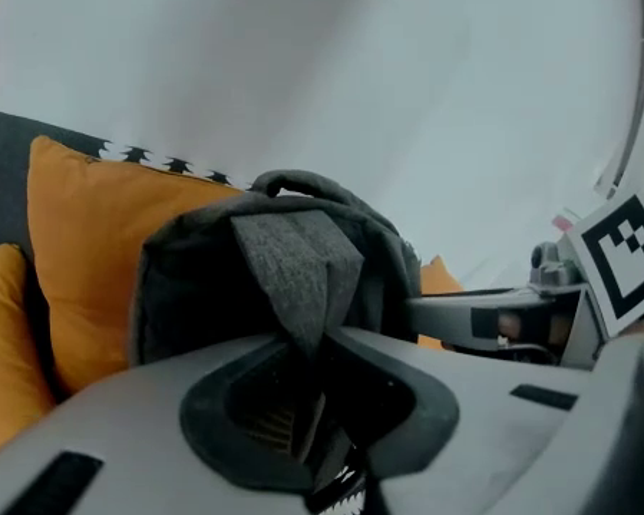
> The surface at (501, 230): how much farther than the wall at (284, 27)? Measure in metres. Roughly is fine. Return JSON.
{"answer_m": 0.68}
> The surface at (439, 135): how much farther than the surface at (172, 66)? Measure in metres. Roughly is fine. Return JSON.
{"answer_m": 0.20}
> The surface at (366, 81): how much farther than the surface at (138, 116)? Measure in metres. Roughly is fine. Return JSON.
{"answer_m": 0.06}
